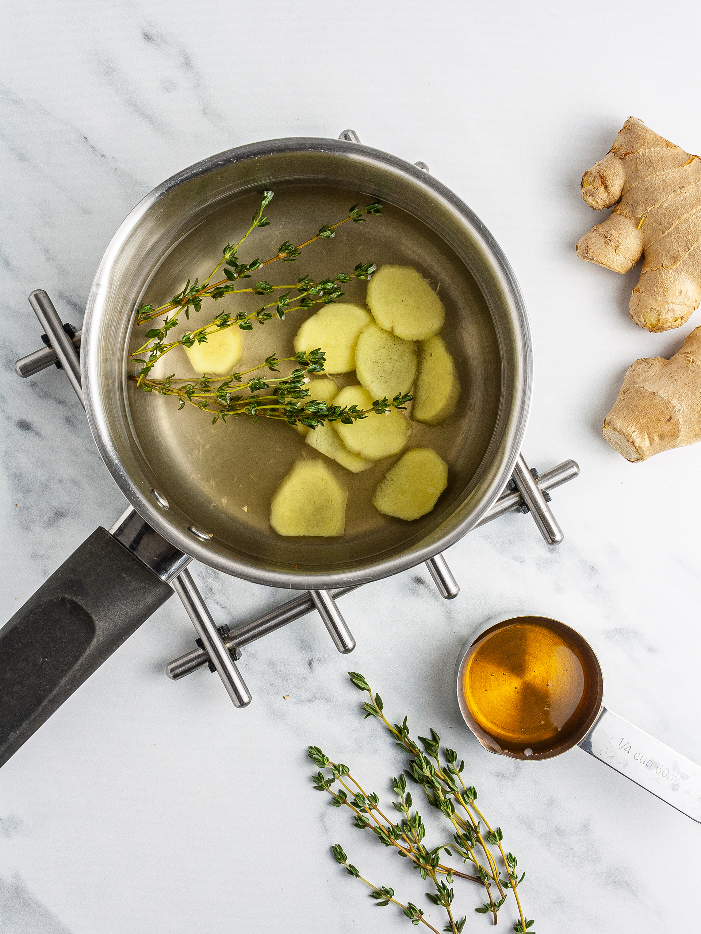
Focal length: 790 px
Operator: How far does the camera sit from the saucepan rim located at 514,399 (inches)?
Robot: 10
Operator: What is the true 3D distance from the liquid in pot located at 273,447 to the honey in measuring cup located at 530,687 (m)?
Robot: 0.14
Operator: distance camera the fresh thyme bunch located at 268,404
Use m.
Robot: 0.29
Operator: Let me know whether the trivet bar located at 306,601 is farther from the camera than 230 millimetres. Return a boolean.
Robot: true
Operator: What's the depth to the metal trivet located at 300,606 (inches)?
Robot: 12
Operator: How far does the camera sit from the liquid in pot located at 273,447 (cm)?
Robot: 30
